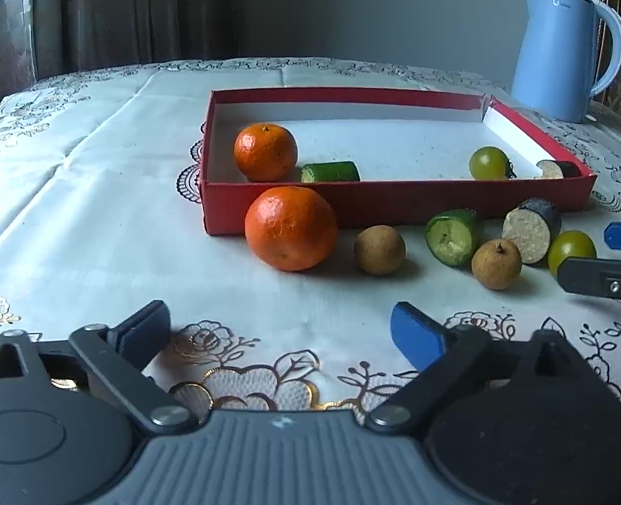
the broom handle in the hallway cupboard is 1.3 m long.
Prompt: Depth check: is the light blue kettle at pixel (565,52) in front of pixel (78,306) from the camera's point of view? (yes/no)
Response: No.

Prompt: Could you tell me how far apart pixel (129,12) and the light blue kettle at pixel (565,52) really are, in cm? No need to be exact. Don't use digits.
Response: Ninety-five centimetres.

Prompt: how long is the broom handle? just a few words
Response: 1.3 m long

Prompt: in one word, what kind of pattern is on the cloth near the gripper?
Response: floral

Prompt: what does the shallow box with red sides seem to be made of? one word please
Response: cardboard

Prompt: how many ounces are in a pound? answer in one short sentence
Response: there are 16 ounces in a pound.

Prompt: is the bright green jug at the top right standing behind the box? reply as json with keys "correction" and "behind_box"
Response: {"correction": "the jug is light blue, not bright green", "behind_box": true}

